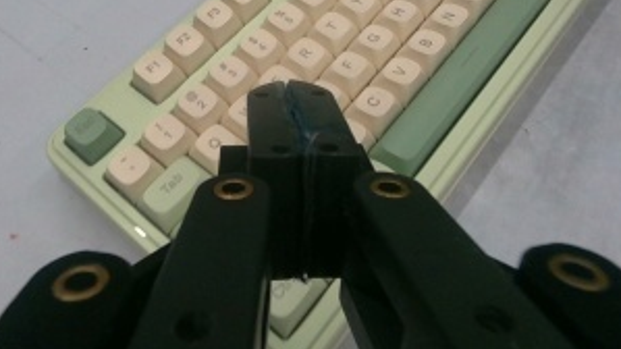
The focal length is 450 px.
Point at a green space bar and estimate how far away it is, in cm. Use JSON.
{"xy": [406, 144], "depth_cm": 16.7}
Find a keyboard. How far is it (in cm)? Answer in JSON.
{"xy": [403, 5], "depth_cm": 20.1}
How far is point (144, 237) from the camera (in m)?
0.167
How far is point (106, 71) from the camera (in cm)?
25.1
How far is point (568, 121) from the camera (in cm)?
19.2
